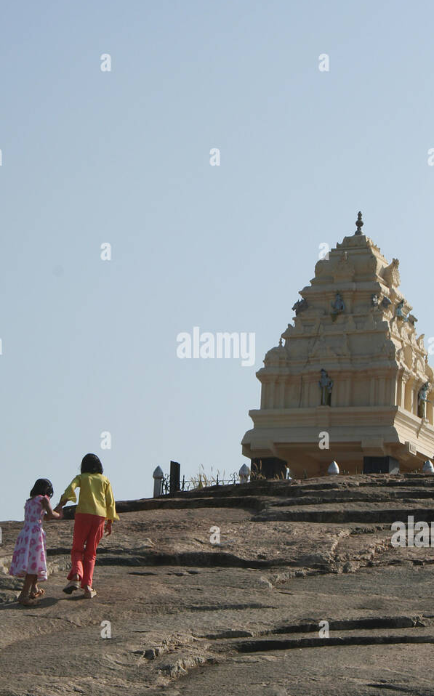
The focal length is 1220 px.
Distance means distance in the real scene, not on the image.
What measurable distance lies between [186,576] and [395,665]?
13.1ft

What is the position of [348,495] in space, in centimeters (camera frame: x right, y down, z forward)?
(184, 207, 1697)

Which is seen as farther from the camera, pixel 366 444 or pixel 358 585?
pixel 366 444

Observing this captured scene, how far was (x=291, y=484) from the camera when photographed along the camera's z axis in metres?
18.2

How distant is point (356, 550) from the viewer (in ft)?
45.2

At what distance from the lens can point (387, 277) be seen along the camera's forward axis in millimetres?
38579

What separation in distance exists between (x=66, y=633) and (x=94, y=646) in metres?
0.56

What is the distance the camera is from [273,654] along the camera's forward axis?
9.66m

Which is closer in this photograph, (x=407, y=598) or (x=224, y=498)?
(x=407, y=598)

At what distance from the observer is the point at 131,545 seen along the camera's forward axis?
14.1 m

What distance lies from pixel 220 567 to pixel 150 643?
3.46 m

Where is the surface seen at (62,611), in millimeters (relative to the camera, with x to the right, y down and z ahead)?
(-1396, 2388, 10978)

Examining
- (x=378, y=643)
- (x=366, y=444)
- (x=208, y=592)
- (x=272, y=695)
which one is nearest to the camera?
(x=272, y=695)

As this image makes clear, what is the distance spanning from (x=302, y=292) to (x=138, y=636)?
28.9 meters

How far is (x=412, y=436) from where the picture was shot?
118 ft

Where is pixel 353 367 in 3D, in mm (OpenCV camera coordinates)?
(4007, 588, 35719)

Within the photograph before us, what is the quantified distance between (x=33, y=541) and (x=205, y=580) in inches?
75.4

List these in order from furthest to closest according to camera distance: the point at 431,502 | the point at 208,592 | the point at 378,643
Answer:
the point at 431,502 > the point at 208,592 > the point at 378,643

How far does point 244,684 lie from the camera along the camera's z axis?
28.8 ft

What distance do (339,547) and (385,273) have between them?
83.1 feet

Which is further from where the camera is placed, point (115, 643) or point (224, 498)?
point (224, 498)

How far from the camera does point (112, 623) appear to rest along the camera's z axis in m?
10.5

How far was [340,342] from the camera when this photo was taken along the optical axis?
36.7m
